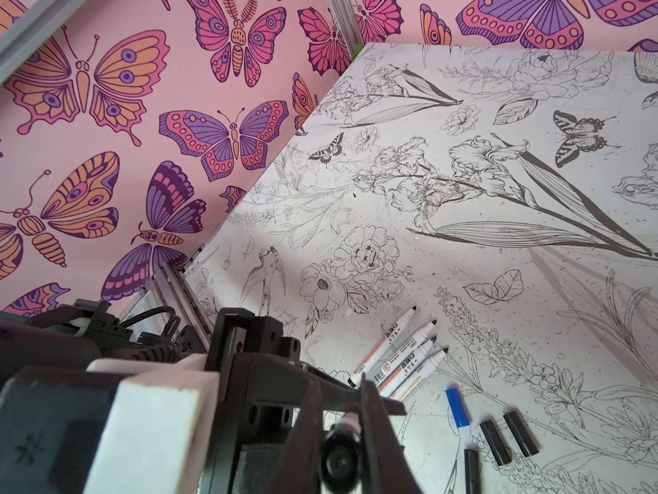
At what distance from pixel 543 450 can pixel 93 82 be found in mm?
773

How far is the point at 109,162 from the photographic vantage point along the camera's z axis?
1.761 feet

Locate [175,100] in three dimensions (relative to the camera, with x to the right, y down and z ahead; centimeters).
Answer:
(-30.2, -27.3, 55.8)

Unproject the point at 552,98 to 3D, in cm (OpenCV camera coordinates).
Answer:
(33.6, -20.9, 40.0)

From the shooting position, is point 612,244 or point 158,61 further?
point 158,61

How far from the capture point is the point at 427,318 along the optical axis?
1.165 ft

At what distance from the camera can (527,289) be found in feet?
1.034

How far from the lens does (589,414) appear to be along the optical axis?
25.2 centimetres

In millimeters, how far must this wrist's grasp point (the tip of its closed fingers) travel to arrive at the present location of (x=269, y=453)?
61

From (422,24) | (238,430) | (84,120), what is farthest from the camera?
(422,24)

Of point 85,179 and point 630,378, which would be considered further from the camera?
point 85,179

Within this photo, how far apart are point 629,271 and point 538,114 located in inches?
9.50

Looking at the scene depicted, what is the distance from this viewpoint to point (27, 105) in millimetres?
445

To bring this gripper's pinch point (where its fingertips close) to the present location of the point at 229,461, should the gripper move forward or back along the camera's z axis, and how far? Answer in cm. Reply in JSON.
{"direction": "forward", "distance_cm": 3.4}

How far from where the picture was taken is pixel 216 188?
684 millimetres

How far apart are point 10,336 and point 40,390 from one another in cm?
9.7

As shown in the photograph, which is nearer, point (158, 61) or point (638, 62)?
point (638, 62)

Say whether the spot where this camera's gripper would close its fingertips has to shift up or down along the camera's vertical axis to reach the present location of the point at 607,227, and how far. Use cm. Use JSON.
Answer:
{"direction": "up", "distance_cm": 6.9}

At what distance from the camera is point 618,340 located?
26.2 centimetres

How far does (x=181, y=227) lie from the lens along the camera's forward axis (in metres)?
0.674

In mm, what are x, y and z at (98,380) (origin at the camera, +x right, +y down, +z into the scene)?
(-59, 32, 74)

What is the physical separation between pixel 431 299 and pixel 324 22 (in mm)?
678

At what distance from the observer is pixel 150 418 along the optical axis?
0.072 m

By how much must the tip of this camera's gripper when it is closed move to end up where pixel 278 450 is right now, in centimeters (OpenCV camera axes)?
(-2.6, 4.0, 3.7)

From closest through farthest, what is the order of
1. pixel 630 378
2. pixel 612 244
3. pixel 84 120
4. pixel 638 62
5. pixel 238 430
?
pixel 238 430, pixel 630 378, pixel 612 244, pixel 638 62, pixel 84 120

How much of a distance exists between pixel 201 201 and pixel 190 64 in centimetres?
26.7

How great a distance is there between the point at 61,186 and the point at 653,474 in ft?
2.761
